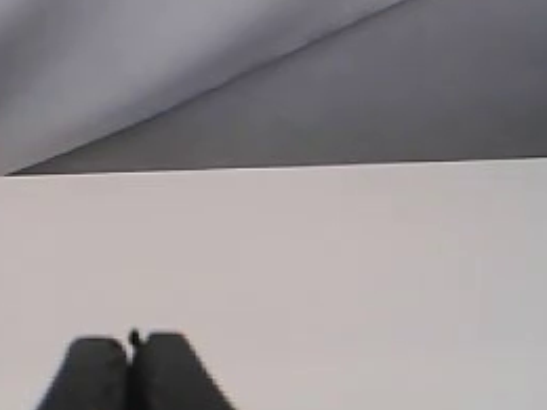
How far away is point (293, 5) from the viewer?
874 mm

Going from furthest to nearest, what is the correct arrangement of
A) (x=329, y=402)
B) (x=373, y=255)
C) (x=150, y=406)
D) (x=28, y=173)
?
(x=28, y=173) > (x=373, y=255) > (x=329, y=402) > (x=150, y=406)

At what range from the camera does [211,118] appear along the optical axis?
89.3cm

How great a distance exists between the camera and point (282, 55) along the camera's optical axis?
89.0cm

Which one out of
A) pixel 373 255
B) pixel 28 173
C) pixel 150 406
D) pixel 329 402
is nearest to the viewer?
pixel 150 406

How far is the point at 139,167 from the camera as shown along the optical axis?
35.12 inches

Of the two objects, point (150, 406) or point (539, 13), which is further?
point (539, 13)

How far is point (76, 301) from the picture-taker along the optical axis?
54.8 centimetres

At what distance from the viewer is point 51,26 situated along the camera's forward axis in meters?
0.816

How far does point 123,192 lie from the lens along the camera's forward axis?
2.199 ft

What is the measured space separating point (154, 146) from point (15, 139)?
12.0 cm

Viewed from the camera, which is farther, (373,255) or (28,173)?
(28,173)

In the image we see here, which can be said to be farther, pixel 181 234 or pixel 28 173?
pixel 28 173

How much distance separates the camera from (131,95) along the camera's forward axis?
86.2 cm

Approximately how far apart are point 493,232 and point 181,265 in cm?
18.5

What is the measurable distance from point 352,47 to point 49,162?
0.913 ft

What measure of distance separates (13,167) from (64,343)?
1.240 feet

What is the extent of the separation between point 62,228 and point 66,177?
74mm

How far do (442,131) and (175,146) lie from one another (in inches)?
9.72

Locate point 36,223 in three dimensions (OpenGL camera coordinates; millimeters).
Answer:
(-145, -12, -627)

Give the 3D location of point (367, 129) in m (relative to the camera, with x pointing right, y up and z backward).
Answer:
(0.082, 0.068, -0.945)

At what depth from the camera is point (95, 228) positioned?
0.624 m

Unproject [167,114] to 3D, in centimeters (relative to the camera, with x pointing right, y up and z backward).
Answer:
(-9.0, 7.7, -87.9)
